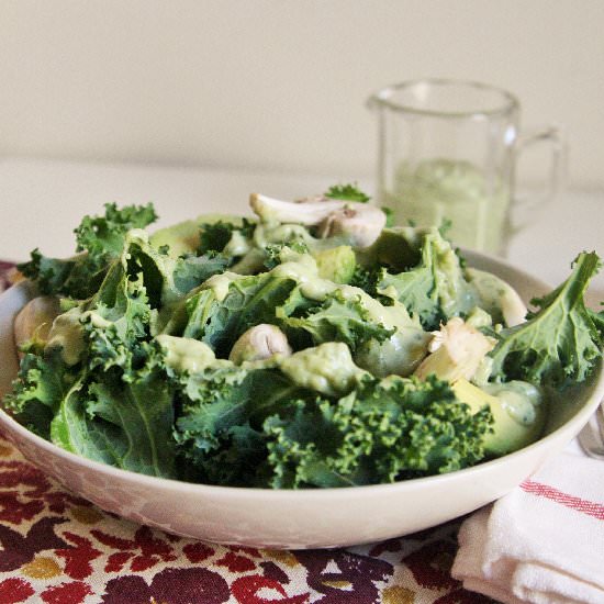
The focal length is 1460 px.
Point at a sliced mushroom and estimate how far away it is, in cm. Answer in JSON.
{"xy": [325, 216], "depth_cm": 56.8}
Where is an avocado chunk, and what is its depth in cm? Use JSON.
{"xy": [506, 413], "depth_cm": 49.8}
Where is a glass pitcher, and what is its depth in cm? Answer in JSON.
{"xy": [455, 158], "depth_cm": 78.8}
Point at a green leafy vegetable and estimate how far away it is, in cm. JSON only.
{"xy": [324, 431], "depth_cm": 47.0}
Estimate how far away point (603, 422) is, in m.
0.56
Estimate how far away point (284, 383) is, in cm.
48.1
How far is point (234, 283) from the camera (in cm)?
50.9
